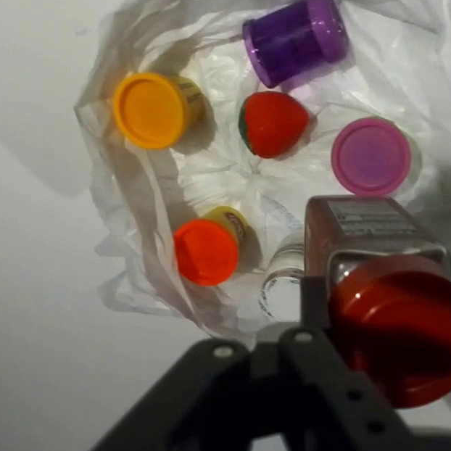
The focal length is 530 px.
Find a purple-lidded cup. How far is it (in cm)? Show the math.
Position in the image: (296, 40)
Endpoints: (248, 57), (341, 20)
Apparent size = √((341 − 248)² + (57 − 20)²) = 100 px
True size ≈ 6.3 cm
Distance from the camera = focal length × true size ÷ apparent size = 530 × 6.3 ÷ 100 = 33.4 cm
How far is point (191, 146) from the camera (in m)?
0.411
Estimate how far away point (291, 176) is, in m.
0.404
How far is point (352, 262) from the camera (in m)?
0.165
